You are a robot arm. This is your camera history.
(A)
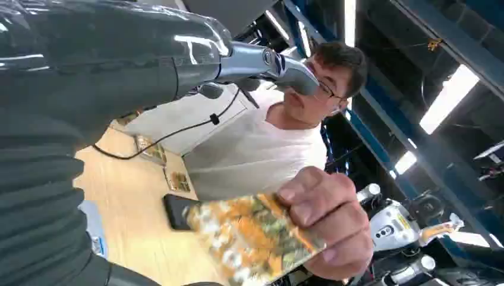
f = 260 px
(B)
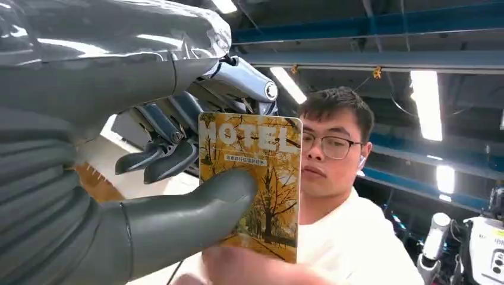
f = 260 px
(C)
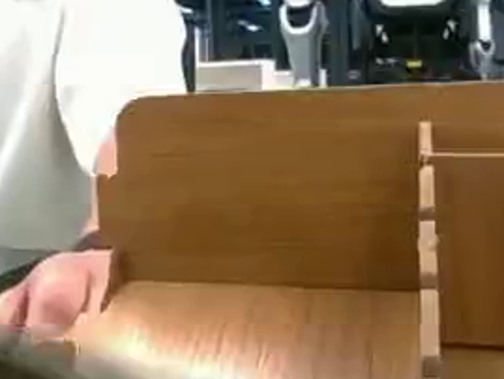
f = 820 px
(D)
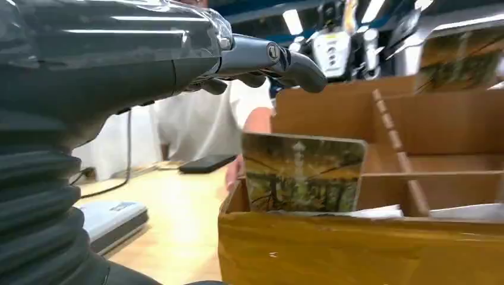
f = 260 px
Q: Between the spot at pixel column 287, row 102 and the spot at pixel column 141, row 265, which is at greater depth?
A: spot at pixel column 287, row 102
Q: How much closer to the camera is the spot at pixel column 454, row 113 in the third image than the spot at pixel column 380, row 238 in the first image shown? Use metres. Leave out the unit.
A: 1.49
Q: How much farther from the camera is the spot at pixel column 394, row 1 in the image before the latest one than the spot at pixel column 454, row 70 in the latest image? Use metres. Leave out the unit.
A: 1.77
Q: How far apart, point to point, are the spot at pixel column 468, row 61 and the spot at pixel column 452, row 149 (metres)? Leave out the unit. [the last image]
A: 0.07
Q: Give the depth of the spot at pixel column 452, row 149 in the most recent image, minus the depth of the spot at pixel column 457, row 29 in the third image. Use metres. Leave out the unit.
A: -1.83
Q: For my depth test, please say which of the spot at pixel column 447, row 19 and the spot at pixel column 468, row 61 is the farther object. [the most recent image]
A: spot at pixel column 447, row 19
